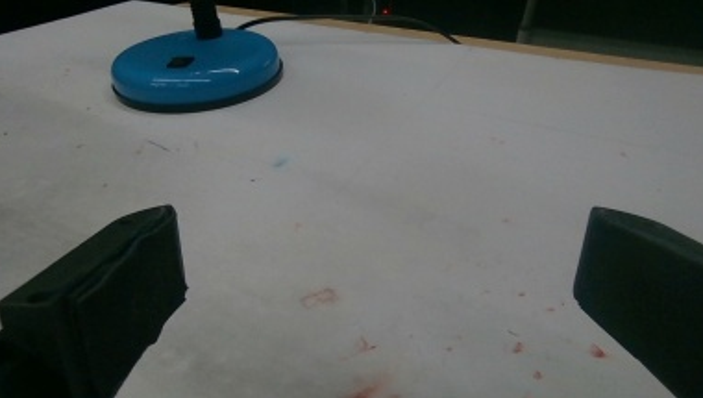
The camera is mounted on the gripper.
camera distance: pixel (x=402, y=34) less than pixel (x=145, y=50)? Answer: no
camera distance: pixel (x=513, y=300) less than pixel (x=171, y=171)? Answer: yes
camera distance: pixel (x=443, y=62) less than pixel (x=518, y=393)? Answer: no
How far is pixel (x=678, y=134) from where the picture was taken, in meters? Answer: 0.265 m
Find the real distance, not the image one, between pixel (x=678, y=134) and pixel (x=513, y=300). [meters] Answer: 0.201 m
